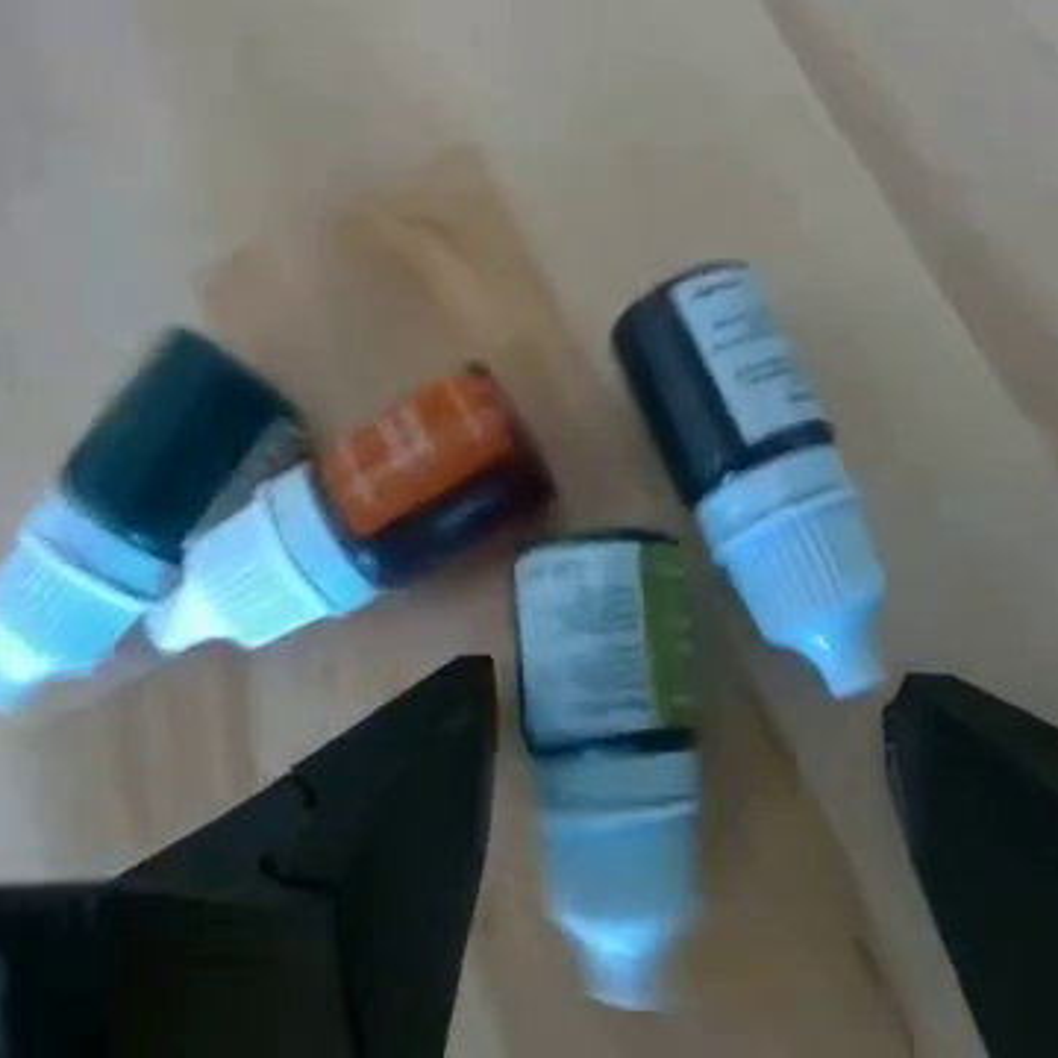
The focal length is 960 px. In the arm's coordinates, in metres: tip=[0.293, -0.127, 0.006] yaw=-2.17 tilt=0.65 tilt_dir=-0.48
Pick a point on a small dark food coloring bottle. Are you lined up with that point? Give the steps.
Small dark food coloring bottle: at (603, 612)
Where the gripper would land, going straight down: (704, 703)
Gap right in the image: about -0.011 m
Gap up in the image: about 0.009 m
Image right, in the arm's axes = (cos(yaw), sin(yaw)) = (cos(-2.17), sin(-2.17)) = (-0.564, -0.826)
Image up, in the arm's axes = (-sin(yaw), cos(yaw)) = (0.826, -0.564)
Move = gap right * image right + gap up * image up = -0.011 * (-0.564, -0.826) + 0.009 * (0.826, -0.564) = (0.014, 0.004) m
Goal = tip + move = (0.293, -0.127) + (0.014, 0.004) = (0.307, -0.123) m
Length of the move = sqrt(0.014^2 + 0.004^2) = 0.015 m
Lined up (within 0.02 m)? 0.015 < 0.02, so yes
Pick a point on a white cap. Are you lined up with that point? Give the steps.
White cap: at (271, 574)
Where the gripper would land, going straight down: (704, 703)
Gap right in the image: about -0.050 m
Gap up in the image: about 0.014 m
Image right, in the arm's axes = (cos(yaw), sin(yaw)) = (cos(-2.17), sin(-2.17)) = (-0.564, -0.826)
Image up, in the arm's axes = (-sin(yaw), cos(yaw)) = (0.826, -0.564)
Move = gap right * image right + gap up * image up = -0.050 * (-0.564, -0.826) + 0.014 * (0.826, -0.564) = (0.040, 0.033) m
Goal = tip + move = (0.293, -0.127) + (0.040, 0.033) = (0.333, -0.094) m
Length of the move = sqrt(0.040^2 + 0.033^2) = 0.052 m
Lined up (within 0.02 m)? 0.052 >= 0.02, so no
